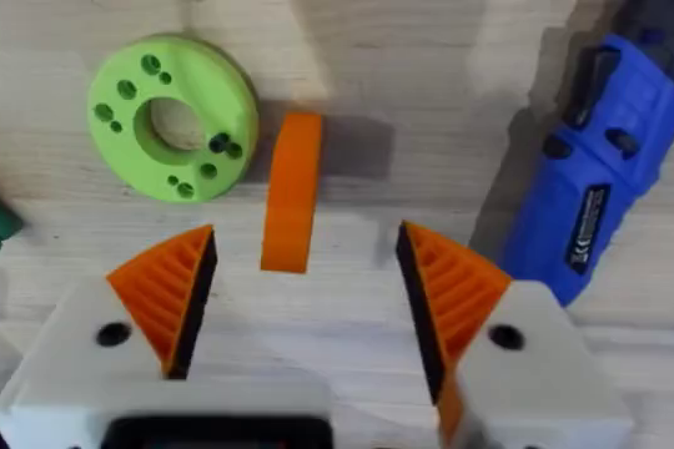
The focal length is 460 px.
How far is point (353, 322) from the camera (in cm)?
32.3
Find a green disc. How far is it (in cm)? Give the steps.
Pixel: (167, 67)
Opposite edges: (87, 119), (257, 119)
Apparent size = 257 - 87 = 170 px
True size ≈ 8.9 cm
Distance from the camera = focal length · true size / apparent size = 460 · 8.9 / 170 = 24.1 cm
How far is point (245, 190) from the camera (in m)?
0.275
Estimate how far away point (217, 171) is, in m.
0.248
